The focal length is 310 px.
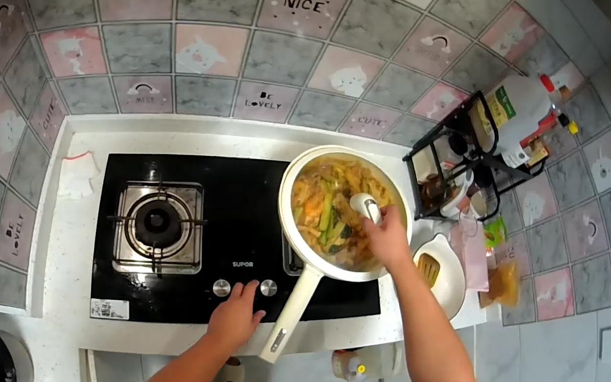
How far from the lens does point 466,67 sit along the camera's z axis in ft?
2.06

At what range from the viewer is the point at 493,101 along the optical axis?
2.165ft

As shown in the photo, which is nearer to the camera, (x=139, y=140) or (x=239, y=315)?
(x=239, y=315)

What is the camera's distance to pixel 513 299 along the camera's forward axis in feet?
2.56

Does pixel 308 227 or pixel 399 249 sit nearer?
pixel 399 249

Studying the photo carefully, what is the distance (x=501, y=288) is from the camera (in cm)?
84.4

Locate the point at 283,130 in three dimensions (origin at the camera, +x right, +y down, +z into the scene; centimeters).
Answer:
(-5.9, -16.8, 83.4)

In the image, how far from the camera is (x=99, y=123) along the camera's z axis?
0.68m

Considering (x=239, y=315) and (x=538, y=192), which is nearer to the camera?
(x=239, y=315)

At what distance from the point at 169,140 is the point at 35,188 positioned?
0.37m

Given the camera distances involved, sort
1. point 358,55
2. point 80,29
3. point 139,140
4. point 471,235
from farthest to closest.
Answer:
point 471,235 > point 139,140 > point 358,55 > point 80,29

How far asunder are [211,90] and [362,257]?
509 mm

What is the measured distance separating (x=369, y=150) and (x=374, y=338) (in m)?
0.55

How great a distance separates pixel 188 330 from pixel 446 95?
856 mm

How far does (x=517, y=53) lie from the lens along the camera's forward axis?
1.814 ft

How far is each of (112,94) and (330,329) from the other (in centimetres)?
78.4

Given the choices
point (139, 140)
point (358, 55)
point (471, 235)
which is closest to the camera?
point (358, 55)

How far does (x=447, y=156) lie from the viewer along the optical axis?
0.82m

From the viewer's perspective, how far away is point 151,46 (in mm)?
523

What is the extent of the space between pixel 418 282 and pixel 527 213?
0.67 metres

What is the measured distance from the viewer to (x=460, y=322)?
3.025 ft

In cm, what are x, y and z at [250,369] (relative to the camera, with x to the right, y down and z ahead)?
(-23.5, 80.7, 122.0)

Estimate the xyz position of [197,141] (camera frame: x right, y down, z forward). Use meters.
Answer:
(-0.283, -0.138, 0.781)
